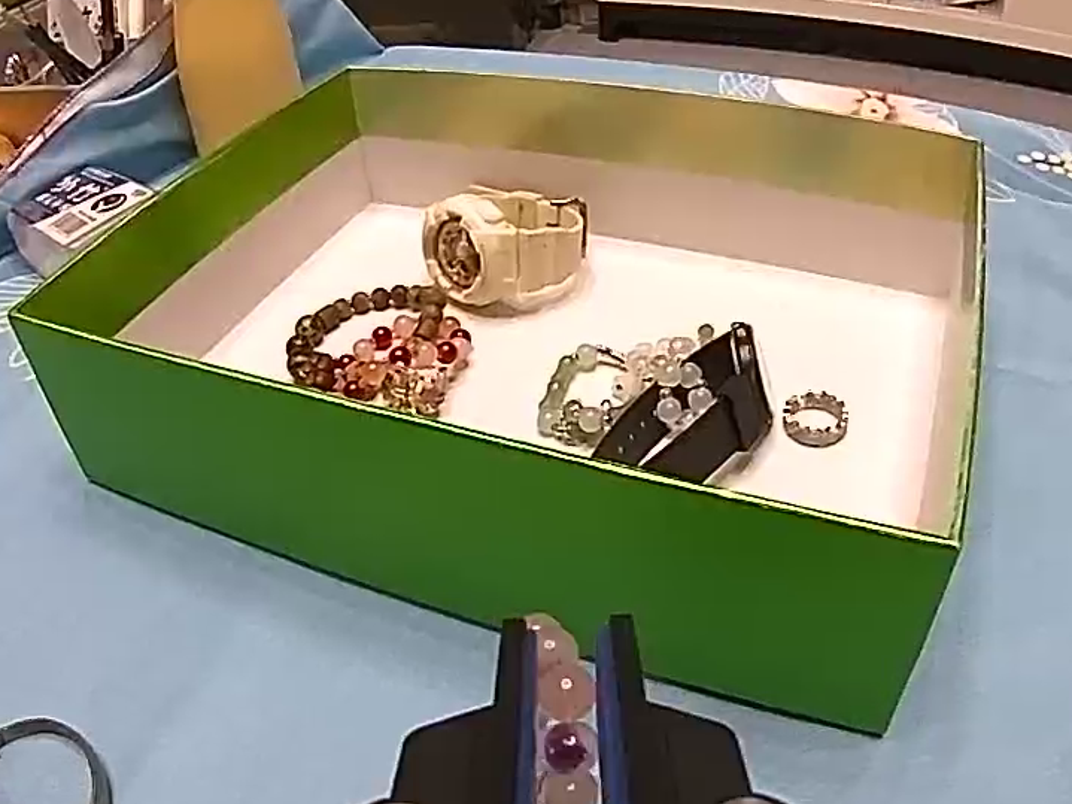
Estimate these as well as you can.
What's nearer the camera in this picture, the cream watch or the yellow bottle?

cream watch

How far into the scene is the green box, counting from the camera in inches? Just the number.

8.0

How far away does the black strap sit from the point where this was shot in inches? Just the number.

10.8

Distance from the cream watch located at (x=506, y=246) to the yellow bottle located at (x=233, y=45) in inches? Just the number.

9.4

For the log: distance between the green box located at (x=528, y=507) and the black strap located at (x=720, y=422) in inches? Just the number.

3.6

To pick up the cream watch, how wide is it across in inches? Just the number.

2.6

